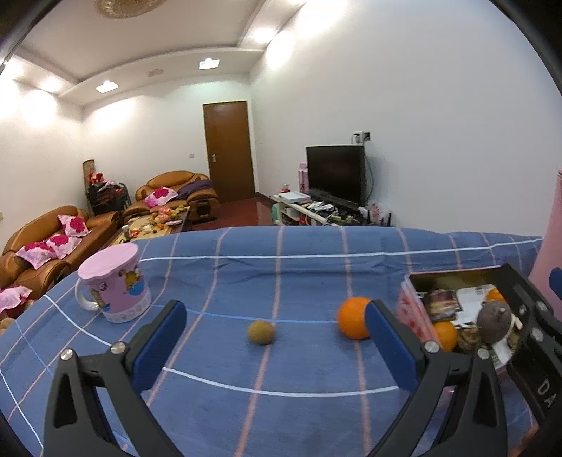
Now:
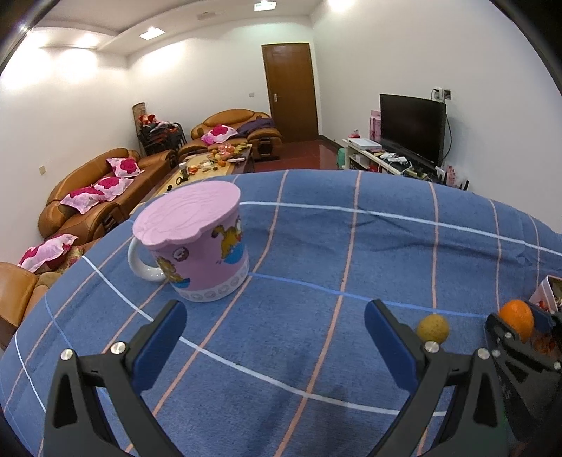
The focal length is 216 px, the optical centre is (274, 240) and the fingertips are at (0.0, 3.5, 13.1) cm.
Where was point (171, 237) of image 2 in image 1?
[97, 275]
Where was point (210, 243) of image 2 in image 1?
[118, 280]
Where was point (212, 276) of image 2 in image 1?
[122, 303]
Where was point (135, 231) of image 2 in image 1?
[79, 273]
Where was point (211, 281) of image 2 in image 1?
[122, 306]
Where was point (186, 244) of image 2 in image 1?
[104, 279]
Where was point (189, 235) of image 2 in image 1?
[105, 273]
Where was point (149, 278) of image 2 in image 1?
[89, 308]
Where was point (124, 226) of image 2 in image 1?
[73, 276]
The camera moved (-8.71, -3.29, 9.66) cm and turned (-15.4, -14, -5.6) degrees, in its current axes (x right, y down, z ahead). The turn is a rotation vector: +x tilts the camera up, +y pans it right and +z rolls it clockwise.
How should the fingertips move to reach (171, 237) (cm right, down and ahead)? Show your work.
Same point in image 1: (97, 275)
Lens distortion: too large to triangulate
Estimated depth ~ 13.7 cm
Right of the camera ~ -7.2 cm
Down from the camera ~ -0.2 cm
Offset = (right, down, depth) - fingertips = (-7.2, -0.2, 13.7) - (0.0, 3.5, 13.1) = (-7.2, -3.7, 0.6) cm
Would the fingertips close on that exact spot? no
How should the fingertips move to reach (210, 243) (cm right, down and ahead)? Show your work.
Same point in image 1: (118, 280)
Lens distortion: too large to triangulate
Estimated depth ~ 15.5 cm
Right of the camera = (x - centre x) * depth / focal length = (210 - 274) * 15.5 / 216 = -4.6 cm
Down from the camera = (y - centre y) * depth / focal length = (243 - 240) * 15.5 / 216 = 0.2 cm
Offset = (right, down, depth) - fingertips = (-4.6, 0.2, 15.5) - (0.0, 3.5, 13.1) = (-4.6, -3.3, 2.4) cm
Would the fingertips close on that exact spot? no
